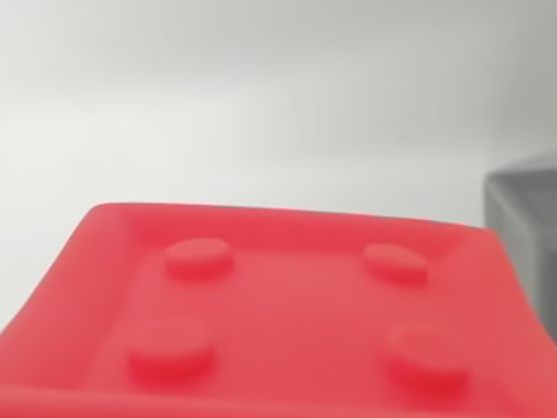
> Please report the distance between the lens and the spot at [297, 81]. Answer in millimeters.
250 mm
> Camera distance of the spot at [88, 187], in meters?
0.262 m
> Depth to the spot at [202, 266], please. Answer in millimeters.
88 mm
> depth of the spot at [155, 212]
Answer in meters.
0.101 m
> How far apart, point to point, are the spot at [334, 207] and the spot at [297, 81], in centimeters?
4.1 cm
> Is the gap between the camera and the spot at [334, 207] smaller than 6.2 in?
nope
